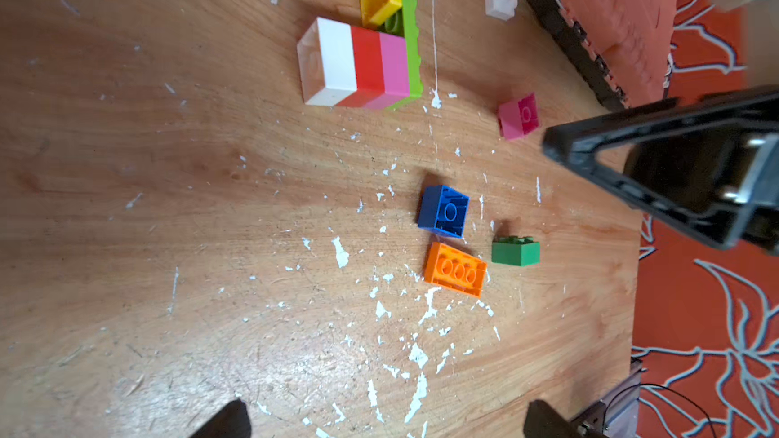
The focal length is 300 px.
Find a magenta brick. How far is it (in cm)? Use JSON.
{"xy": [519, 117], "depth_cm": 27.1}
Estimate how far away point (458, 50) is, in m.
0.255
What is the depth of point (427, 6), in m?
0.234
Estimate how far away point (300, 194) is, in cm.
18.6
